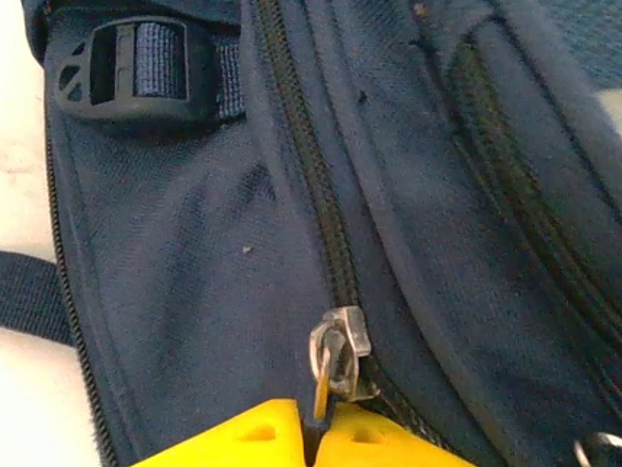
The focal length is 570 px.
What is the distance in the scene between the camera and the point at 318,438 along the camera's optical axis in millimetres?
78

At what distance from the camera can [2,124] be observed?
19.2 centimetres

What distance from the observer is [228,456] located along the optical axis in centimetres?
7.2

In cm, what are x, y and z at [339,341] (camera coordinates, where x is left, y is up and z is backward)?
(-0.4, -1.5, -7.8)

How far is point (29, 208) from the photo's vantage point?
18.6 centimetres

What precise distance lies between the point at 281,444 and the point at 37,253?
0.14m

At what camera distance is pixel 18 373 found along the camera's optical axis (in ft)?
0.58

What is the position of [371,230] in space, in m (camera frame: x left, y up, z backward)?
(-0.009, 0.000, -0.088)

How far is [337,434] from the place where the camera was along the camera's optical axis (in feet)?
0.26

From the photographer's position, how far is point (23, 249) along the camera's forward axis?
0.18 m

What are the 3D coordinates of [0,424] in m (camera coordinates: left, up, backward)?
(0.096, -0.059, -0.171)

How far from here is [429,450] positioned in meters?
0.07

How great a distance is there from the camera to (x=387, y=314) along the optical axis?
0.285 ft
